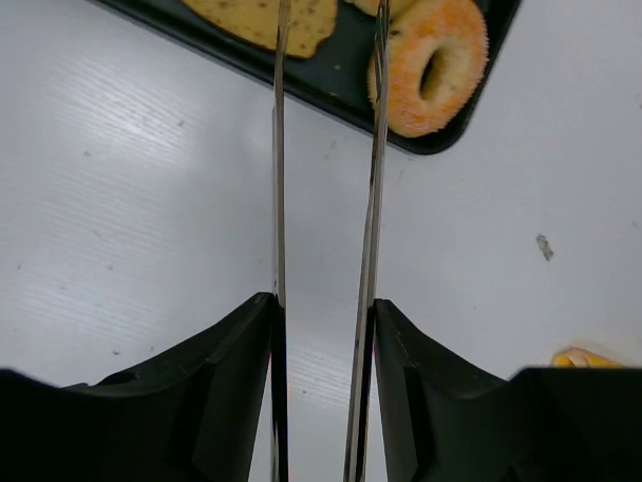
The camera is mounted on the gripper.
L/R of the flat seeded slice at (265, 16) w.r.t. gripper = left
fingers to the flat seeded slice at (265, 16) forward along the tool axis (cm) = 20.7
